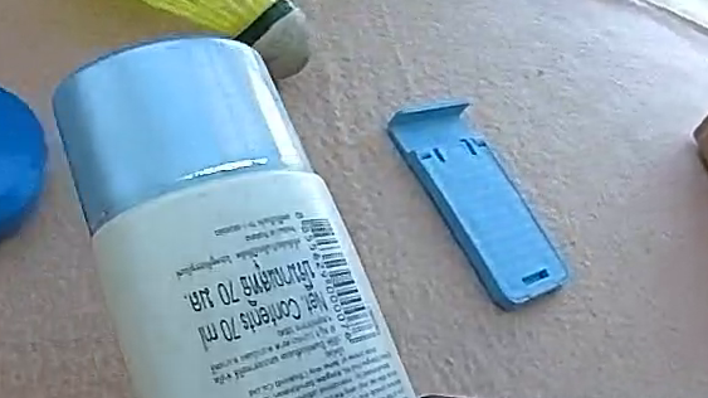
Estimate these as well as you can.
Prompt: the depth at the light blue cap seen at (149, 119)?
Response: 12.1 cm

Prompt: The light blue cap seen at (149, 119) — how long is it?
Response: 3.9 cm

